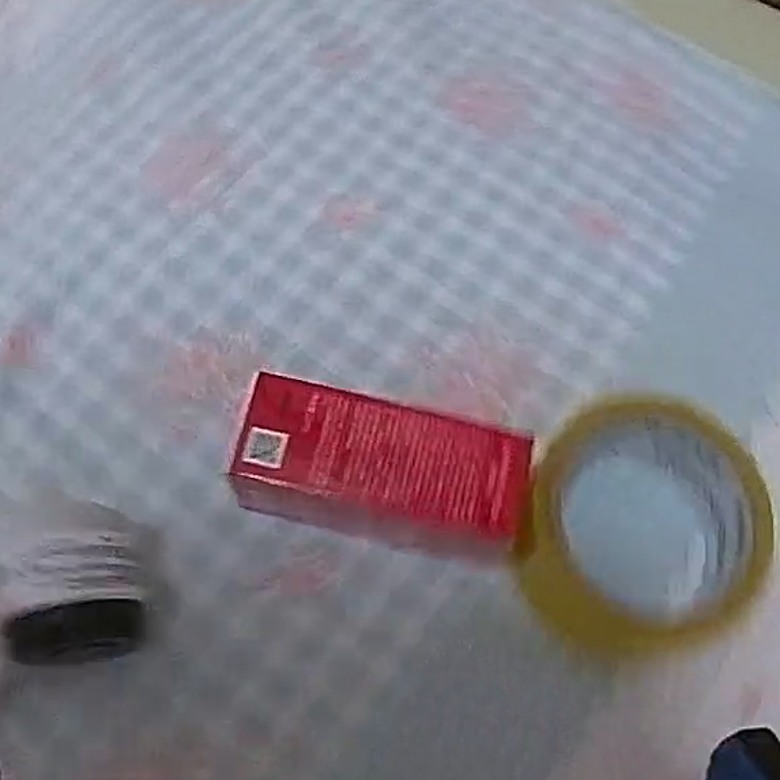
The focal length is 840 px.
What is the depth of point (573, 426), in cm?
28.7
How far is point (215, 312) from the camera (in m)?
0.337
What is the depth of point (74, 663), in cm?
28.8
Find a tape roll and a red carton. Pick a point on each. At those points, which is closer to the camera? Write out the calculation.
Tape roll: at (652, 524), depth ≈ 31.3 cm
Red carton: at (377, 464), depth ≈ 28.3 cm
Depths: 28.3 < 31.3
Closer to the camera: red carton
